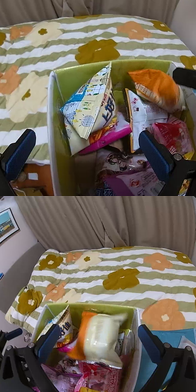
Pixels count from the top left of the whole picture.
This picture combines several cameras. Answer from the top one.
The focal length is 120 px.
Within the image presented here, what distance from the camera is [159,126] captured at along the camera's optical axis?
0.167 m

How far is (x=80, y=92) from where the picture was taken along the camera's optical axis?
17.6cm

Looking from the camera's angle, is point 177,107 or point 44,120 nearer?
point 177,107

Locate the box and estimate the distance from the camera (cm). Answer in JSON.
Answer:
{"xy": [53, 125], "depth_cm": 14.0}

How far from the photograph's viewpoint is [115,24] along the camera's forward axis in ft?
2.718

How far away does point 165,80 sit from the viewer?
0.182 meters

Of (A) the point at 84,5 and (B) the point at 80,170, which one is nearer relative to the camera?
(B) the point at 80,170

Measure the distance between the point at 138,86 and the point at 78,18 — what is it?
91.3 cm

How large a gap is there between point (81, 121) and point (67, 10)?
1115mm

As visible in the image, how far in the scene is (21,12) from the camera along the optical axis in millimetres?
788

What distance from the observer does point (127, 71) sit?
0.224 m

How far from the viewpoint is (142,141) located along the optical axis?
0.345 ft

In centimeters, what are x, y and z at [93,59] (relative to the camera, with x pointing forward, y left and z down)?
(61.8, 2.3, -19.9)

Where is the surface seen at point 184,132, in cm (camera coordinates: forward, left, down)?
(15.9, -14.2, 5.6)

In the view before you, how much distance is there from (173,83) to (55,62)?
0.575 meters

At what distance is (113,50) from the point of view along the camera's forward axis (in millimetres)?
667

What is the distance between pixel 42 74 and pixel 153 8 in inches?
51.91

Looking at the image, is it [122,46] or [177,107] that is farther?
[122,46]
